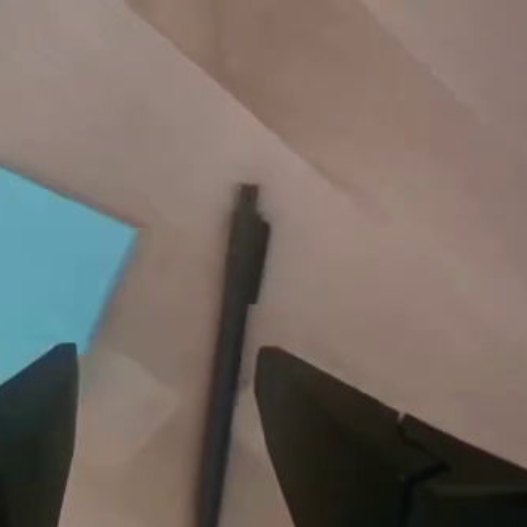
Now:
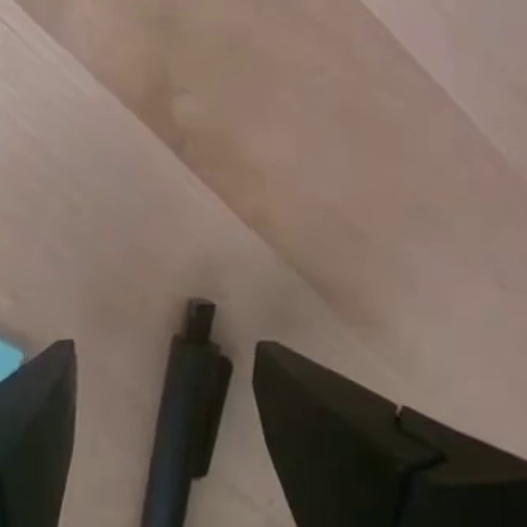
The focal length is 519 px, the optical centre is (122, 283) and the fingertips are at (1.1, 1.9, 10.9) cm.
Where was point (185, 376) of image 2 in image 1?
[241, 234]
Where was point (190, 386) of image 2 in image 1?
[245, 240]
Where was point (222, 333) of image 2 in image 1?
[263, 205]
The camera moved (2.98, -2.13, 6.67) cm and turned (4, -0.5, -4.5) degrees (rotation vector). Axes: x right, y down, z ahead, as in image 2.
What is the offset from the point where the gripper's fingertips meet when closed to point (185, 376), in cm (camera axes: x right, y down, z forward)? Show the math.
Same point in image 1: (241, 234)
Lens distortion: small
Corrected for the turn = (241, 234) rotated by (-4, 0.5, 4.5) degrees = (247, 280)
Disparity in y = 280 - 376 = -96 px
Pixels from centre = 280 - 283 = -3 px
Depth = (focal length × move down - pixels from centre × move ahead) / disparity = (519 × (-2.13) - (-3) × 6.67) / (-96) = (-1105.47 - (-20.01)) / (-96) = -1085.46 / (-96) = 11.3 cm
Right of the camera = (x - centre x) × depth / focal length = (185 - 122) × 11.3 / 519 = 1.4 cm
Down from the camera = (y - centre y) × depth / focal length = (376 - 283) × 11.3 / 519 = 2.0 cm
From the fingertips = (right, down, depth) - fingertips = (1.4, 2.0, 11.3) - (1.1, 1.9, 10.9) = (0.3, 0.1, 0.4) cm
Between the fingers? yes
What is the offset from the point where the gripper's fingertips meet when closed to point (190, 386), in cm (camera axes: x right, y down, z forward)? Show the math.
Same point in image 1: (245, 240)
Lens distortion: small
Corrected for the turn = (245, 240) rotated by (-4, 0.5, 4.5) degrees = (251, 286)
Disparity in y = 286 - 386 = -100 px
Pixels from centre = 286 - 283 = 3 px
Depth = (focal length × move down - pixels from centre × move ahead) / disparity = (519 × (-2.13) - 3 × 6.67) / (-100) = (-1105.47 - 20.01) / (-100) = -1125.48 / (-100) = 11.3 cm
Right of the camera = (x - centre x) × depth / focal length = (190 - 122) × 11.3 / 519 = 1.5 cm
Down from the camera = (y - centre y) × depth / focal length = (386 - 283) × 11.3 / 519 = 2.2 cm
From the fingertips = (right, down, depth) - fingertips = (1.5, 2.2, 11.3) - (1.1, 1.9, 10.9) = (0.4, 0.3, 0.4) cm
Between the fingers? yes
